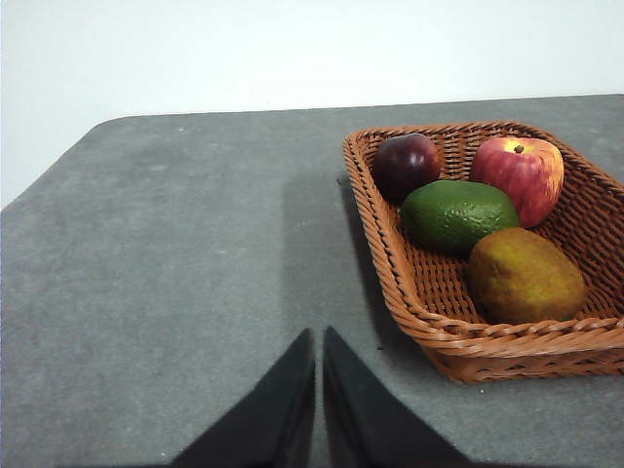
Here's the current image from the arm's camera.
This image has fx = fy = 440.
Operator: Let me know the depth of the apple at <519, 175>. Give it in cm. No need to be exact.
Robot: 33 centimeters
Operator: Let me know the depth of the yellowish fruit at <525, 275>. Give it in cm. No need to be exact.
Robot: 26 centimeters
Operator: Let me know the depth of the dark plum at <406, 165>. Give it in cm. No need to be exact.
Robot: 38 centimeters
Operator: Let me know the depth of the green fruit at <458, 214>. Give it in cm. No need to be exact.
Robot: 31 centimeters
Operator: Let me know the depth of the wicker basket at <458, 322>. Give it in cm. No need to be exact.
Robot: 21 centimeters
